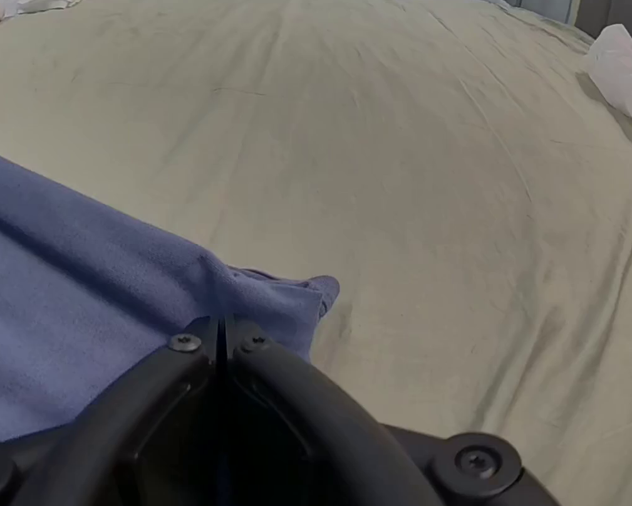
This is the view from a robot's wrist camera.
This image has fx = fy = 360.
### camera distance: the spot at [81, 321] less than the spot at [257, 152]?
Yes.

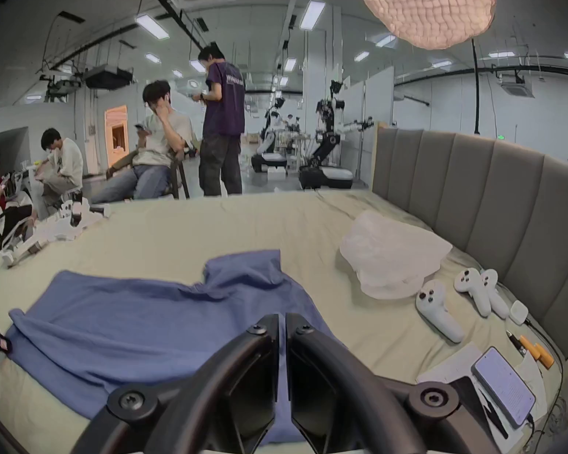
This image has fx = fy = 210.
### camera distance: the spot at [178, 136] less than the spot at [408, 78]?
Yes.

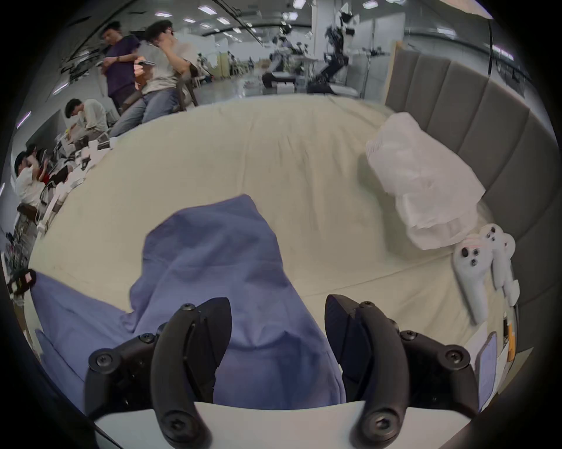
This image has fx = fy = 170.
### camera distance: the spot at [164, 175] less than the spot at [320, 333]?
No.

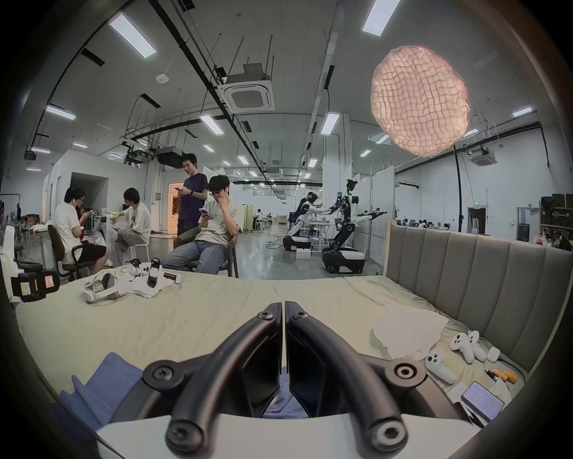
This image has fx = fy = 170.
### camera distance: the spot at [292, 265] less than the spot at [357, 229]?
Yes.

